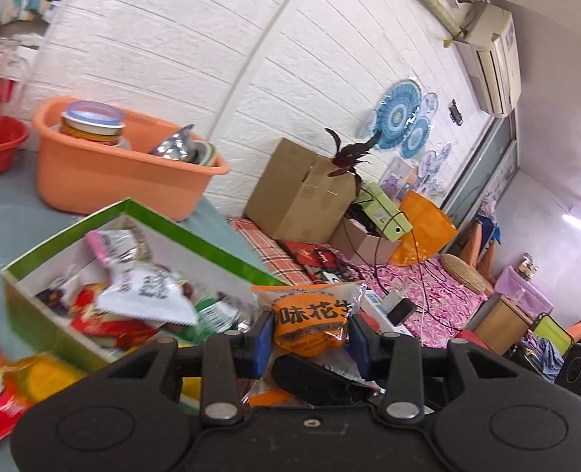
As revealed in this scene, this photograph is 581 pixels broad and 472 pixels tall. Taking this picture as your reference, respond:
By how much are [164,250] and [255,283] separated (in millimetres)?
126

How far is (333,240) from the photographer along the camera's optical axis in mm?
1013

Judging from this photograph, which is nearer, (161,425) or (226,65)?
(161,425)

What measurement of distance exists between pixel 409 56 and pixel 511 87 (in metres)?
0.826

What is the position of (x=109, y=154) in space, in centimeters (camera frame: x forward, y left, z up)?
(33.2, 23.1, 10.5)

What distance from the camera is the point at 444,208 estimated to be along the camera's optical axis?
2.082 metres

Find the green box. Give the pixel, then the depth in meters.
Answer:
(53, 316), 0.162 meters

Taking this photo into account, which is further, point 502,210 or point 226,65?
point 502,210

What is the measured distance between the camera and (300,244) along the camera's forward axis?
899mm

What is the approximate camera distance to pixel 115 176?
362 mm

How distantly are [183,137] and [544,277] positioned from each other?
12.542 feet

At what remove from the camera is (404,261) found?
126.6 cm

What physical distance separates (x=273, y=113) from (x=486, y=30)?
1016mm

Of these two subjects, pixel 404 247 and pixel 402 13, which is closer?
pixel 402 13

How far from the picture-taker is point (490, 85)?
117.6 cm

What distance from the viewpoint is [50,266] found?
231 mm

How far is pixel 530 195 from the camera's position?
2.831 m

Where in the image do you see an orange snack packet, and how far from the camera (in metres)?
(312, 322), 0.141 metres

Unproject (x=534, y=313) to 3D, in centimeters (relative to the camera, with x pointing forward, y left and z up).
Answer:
(199.3, -212.4, -66.3)
